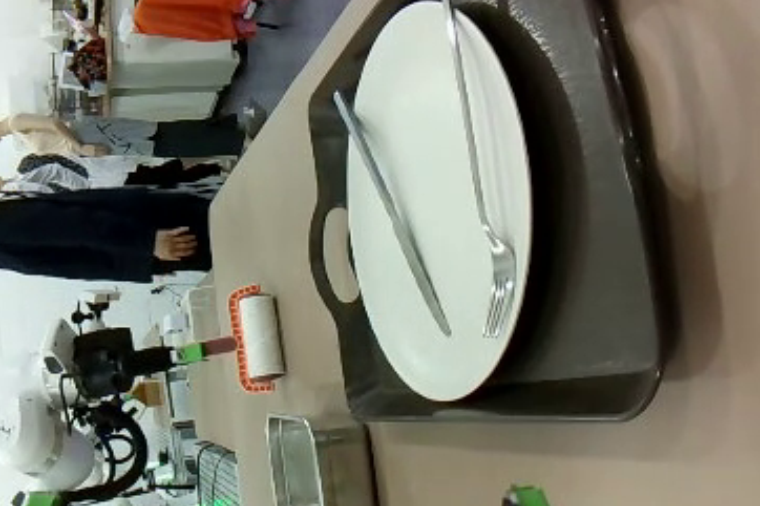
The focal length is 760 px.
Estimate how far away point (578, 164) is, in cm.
36.4
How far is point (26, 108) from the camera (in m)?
4.400
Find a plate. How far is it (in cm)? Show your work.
Position in the image: (439, 200)
Endpoints: (430, 0), (448, 399)
Apparent size = √((448 - 430)² + (399 - 0)²) = 399 px
Actual size ≈ 25.6 cm
Distance from the camera = focal length · actual size / apparent size = 760 · 25.6 / 399 = 48.8 cm
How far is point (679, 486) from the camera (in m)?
0.315
